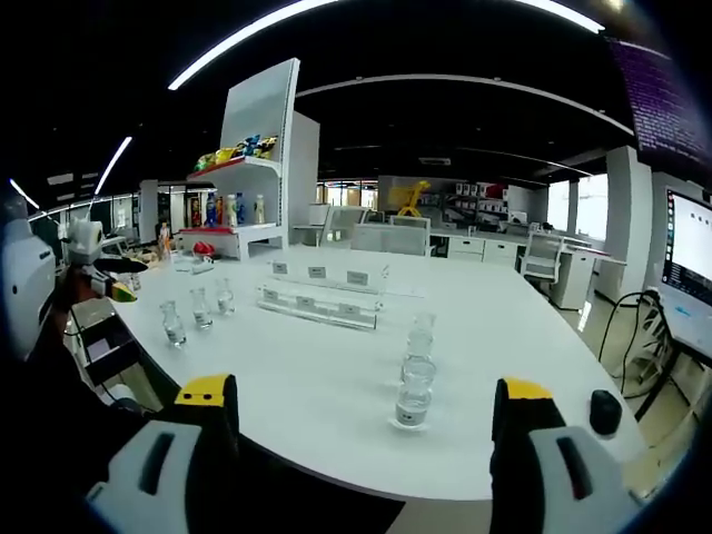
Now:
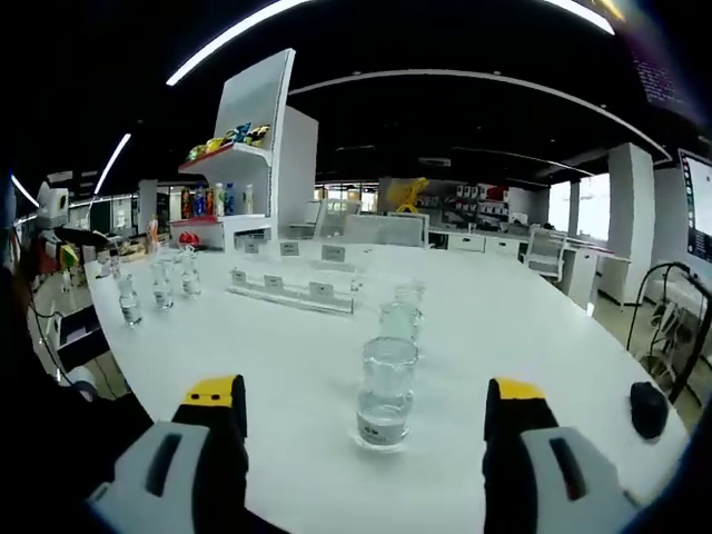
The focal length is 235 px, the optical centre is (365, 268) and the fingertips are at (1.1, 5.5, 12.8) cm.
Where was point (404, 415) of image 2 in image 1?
[426, 406]
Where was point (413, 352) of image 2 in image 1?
[434, 370]
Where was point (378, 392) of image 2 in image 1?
[411, 392]
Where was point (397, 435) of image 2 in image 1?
[422, 419]
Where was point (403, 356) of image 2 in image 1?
[428, 373]
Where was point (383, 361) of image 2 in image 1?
[415, 374]
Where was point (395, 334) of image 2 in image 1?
[418, 353]
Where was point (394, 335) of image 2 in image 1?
[418, 354]
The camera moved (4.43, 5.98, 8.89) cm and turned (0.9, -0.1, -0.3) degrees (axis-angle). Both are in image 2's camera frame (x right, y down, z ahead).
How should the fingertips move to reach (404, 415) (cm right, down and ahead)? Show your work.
Match in image 1: (426, 406)
Lens distortion: too large to triangulate
Depth by eye: about 14.9 cm
Right of the camera: about 2.9 cm
Down from the camera: about 11.0 cm
From the fingertips = (right, down, depth) - fingertips = (2.9, 11.0, 14.9) - (1.1, 5.5, 12.8) = (1.8, 5.5, 2.1) cm
Would the fingertips close on that exact spot? no
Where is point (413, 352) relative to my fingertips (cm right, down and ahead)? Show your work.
Match in image 1: (434, 370)
Lens distortion: too large to triangulate
Depth by eye: about 15.1 cm
Right of the camera: about 3.3 cm
Down from the camera: about 5.7 cm
From the fingertips = (right, down, depth) - fingertips = (3.3, 5.7, 15.1) - (1.1, 5.5, 12.8) = (2.2, 0.2, 2.3) cm
Would the fingertips close on that exact spot? no
